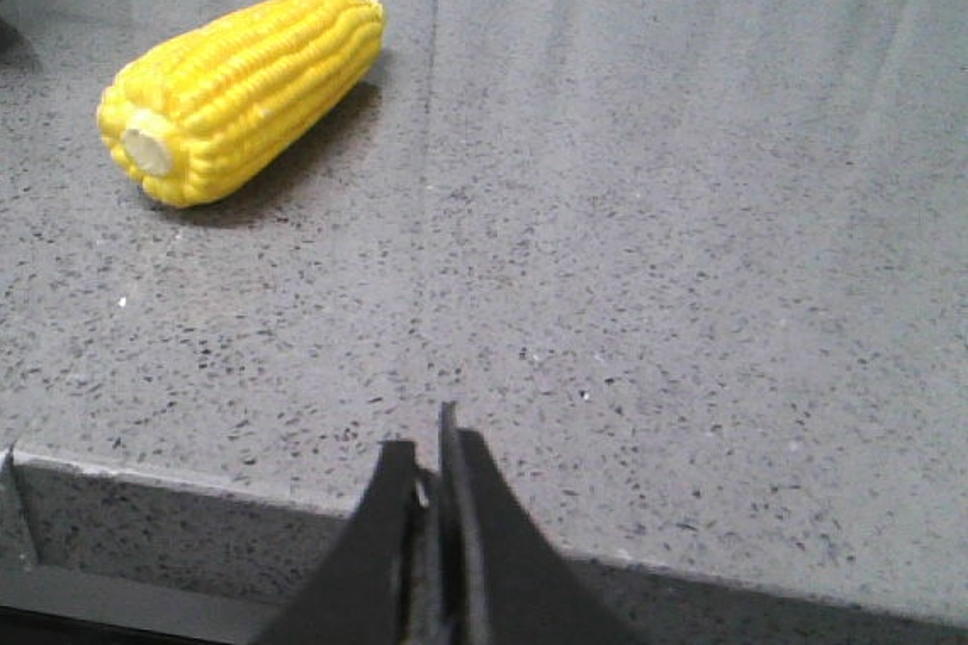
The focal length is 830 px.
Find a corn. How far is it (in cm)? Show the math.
Position in the image: (196, 114)
Edge pixels: (203, 27), (293, 140)
Size in the image = √((293 - 203)² + (140 - 27)²) = 144 px
True size ≈ 4.7 cm
Distance from the camera = focal length × true size / size in the image = 830 × 4.7 / 144 = 27.1 cm
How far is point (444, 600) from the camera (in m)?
0.102
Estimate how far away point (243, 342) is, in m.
0.224
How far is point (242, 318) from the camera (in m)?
0.232
